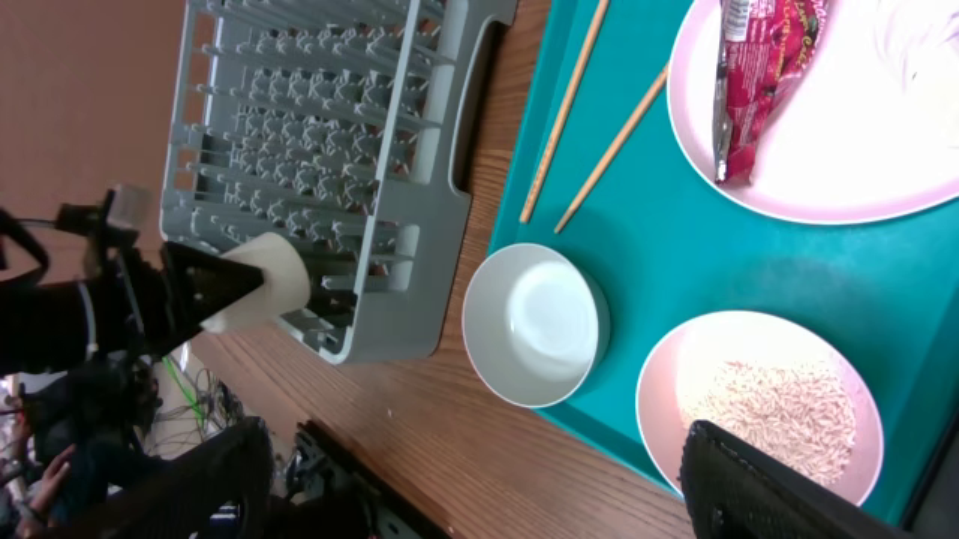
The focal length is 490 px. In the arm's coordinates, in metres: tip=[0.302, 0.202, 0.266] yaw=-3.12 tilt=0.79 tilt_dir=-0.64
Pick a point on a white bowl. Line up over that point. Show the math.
White bowl: at (534, 306)
Spot straight below the gripper: (735, 335)
Error right in the image ≈ -0.154 m
Error up in the image ≈ 0.010 m
Image right, in the arm's axes = (cos(yaw), sin(yaw)) = (cos(-3.12), sin(-3.12)) = (-1.000, -0.022)
Image up, in the arm's axes = (-sin(yaw), cos(yaw)) = (0.022, -1.000)
Move = error right × image right + error up × image up = -0.154 × (-1.000, -0.022) + 0.010 × (0.022, -1.000) = (0.154, -0.007) m
Goal = tip + move = (0.302, 0.202) + (0.154, -0.007) = (0.456, 0.195) m
Length of the move = √(0.154² + (-0.007)²) = 0.154 m
Already lined up (within 0.02 m)? 0.154 ≥ 0.02, so no
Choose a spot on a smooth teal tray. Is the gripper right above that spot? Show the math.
Smooth teal tray: at (687, 256)
Spot straight below the gripper: (735, 335)
Error right in the image ≈ -0.034 m
Error up in the image ≈ 0.049 m
Image right, in the arm's axes = (cos(yaw), sin(yaw)) = (cos(-3.12), sin(-3.12)) = (-1.000, -0.022)
Image up, in the arm's axes = (-sin(yaw), cos(yaw)) = (0.022, -1.000)
Move = error right × image right + error up × image up = -0.034 × (-1.000, -0.022) + 0.049 × (0.022, -1.000) = (0.035, -0.048) m
Goal = tip + move = (0.302, 0.202) + (0.035, -0.048) = (0.337, 0.154) m
Length of the move = √(0.035² + (-0.048)²) = 0.059 m
Lined up (within 0.02 m)? 0.059 ≥ 0.02, so no
